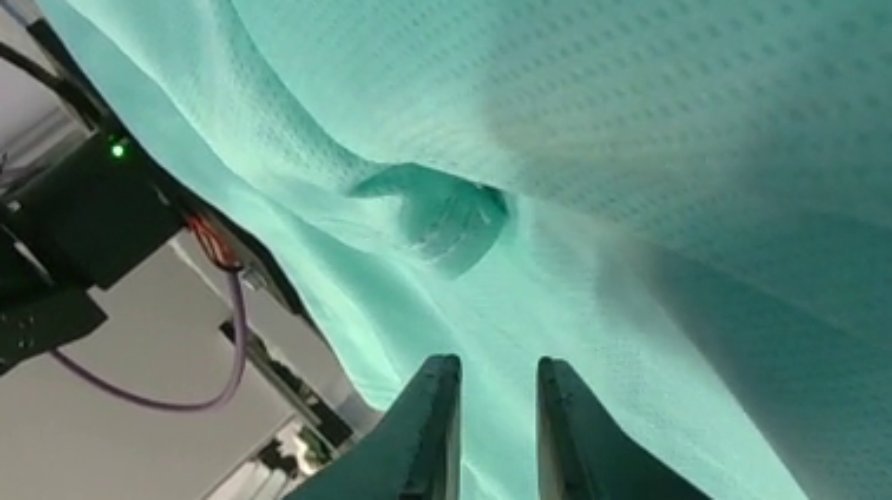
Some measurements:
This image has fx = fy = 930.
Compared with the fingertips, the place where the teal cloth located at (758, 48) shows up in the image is higher.
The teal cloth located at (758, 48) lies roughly 9.0 centimeters from the fingertips.
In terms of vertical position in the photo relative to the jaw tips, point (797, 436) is further down.
